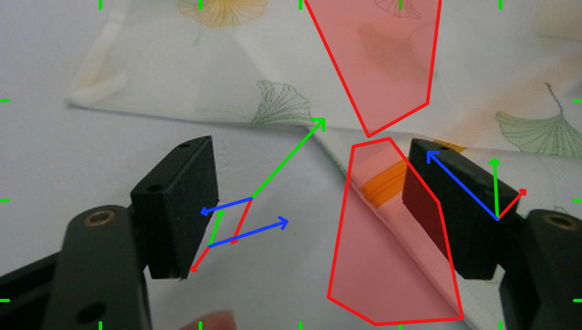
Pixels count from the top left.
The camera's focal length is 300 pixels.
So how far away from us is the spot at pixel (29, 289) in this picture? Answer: ~0.062 meters.
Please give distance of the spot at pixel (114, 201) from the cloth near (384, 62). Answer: ~0.162 meters.
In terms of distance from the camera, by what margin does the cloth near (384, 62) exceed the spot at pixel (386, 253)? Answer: ~0.047 meters.
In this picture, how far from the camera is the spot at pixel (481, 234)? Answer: ~0.074 meters.
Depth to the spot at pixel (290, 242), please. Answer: ~0.130 meters.
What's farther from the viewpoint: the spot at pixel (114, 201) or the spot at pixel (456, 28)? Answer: The spot at pixel (456, 28).
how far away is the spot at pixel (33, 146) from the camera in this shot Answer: ~0.147 meters.
